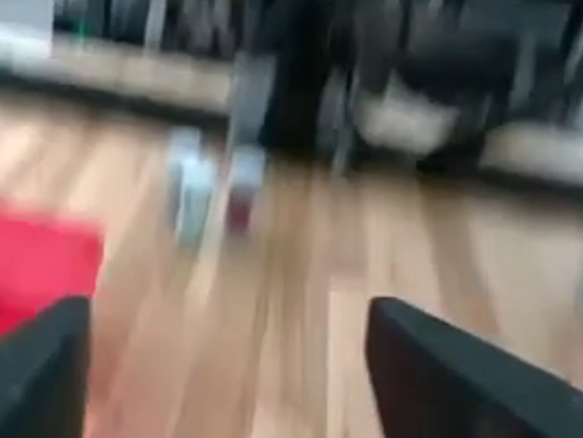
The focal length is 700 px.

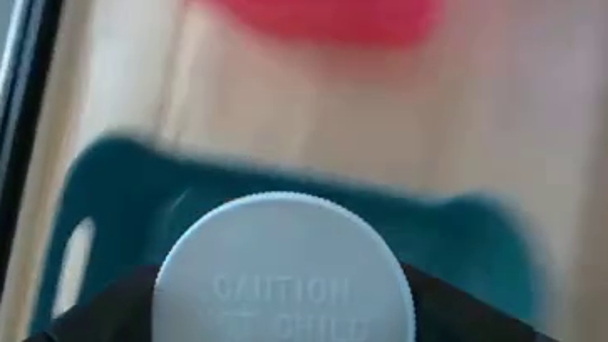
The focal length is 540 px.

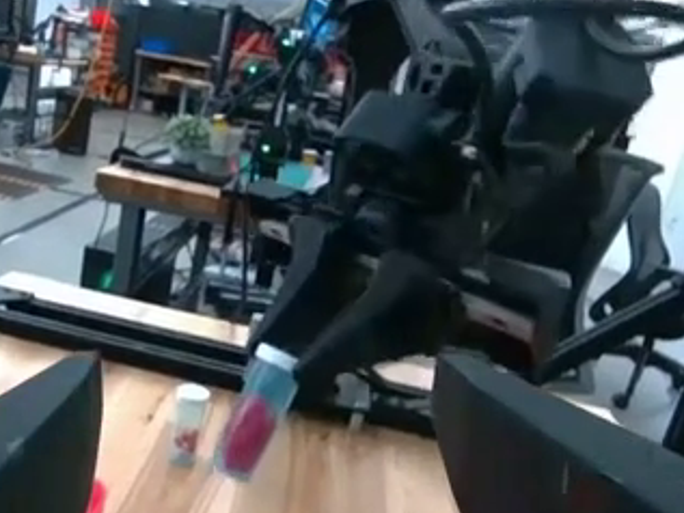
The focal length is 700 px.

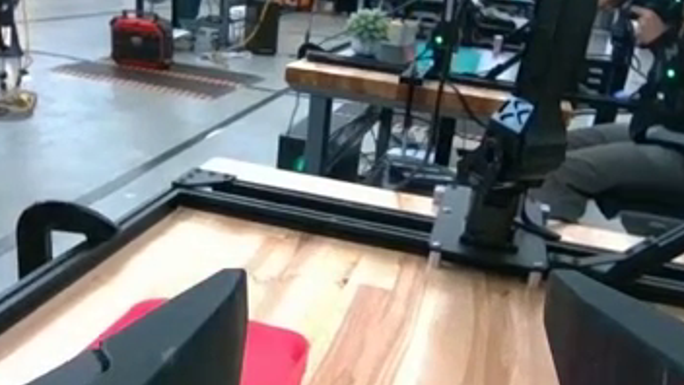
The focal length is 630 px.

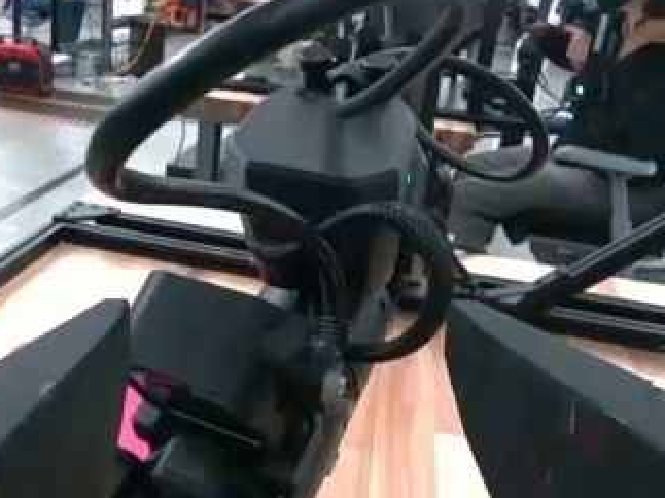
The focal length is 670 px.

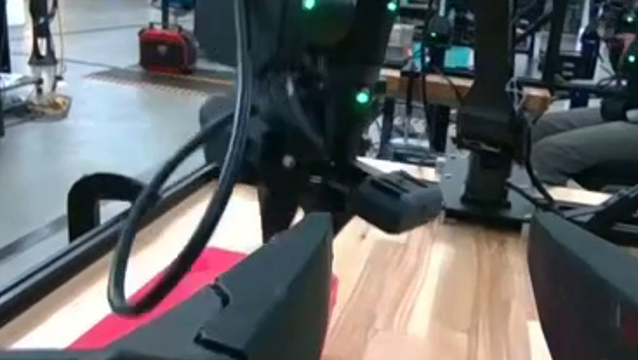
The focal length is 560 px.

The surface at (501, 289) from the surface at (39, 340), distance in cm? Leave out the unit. 41.4
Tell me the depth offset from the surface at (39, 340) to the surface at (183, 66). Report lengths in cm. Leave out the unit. 486.8
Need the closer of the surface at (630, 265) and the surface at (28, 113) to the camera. surface at (630, 265)
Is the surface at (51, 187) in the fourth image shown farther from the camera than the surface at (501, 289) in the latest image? yes
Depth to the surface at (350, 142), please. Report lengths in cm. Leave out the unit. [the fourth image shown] 220.0
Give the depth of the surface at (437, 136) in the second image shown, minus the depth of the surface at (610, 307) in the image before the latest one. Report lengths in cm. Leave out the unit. -45.5
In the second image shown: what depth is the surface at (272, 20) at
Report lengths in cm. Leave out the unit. 30.5
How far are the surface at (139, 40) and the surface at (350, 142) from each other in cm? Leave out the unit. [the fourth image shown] 360.5
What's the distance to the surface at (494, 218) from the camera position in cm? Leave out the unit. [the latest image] 68.8
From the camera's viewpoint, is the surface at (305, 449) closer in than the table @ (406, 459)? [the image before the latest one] yes
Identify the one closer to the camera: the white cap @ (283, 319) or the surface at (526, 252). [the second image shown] white cap @ (283, 319)
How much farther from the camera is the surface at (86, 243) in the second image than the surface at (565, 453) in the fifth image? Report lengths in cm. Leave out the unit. 23.8
